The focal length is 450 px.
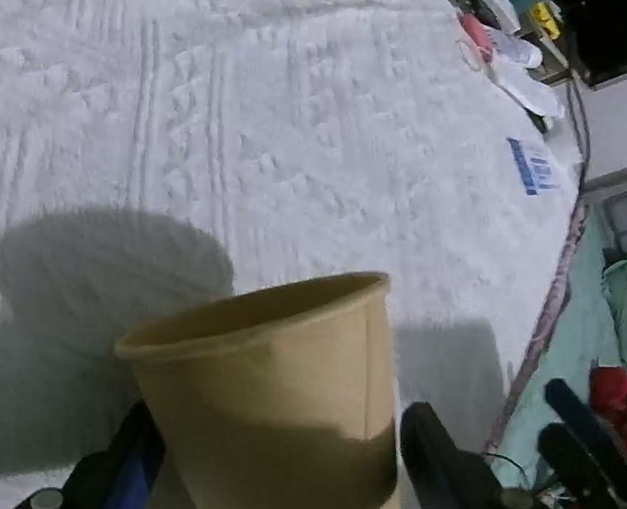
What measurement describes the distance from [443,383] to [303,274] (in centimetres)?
10.4

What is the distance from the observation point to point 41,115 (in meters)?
0.120

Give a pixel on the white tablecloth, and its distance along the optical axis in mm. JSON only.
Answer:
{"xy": [139, 88], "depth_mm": 147}

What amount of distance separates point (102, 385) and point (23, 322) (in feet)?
0.097

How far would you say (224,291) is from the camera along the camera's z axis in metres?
0.151

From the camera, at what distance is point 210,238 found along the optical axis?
0.152 m

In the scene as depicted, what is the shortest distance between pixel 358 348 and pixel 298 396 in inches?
0.63

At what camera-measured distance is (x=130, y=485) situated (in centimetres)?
8.0

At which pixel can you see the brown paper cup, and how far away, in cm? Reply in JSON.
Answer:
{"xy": [285, 439], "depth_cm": 8.1}

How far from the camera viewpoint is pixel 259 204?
17.1cm

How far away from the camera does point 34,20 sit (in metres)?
0.124

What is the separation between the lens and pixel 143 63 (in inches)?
5.95

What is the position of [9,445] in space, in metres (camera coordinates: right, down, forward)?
(-0.080, 0.049, 0.091)

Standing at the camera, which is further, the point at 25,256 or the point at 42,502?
the point at 25,256

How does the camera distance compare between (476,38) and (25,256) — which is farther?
(476,38)

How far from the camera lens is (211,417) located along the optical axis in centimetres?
8.1

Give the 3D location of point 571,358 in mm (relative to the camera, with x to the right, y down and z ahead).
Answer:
(829, 310, 1233)

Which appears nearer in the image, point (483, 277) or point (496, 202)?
point (483, 277)

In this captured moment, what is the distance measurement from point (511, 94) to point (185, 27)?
37.4cm
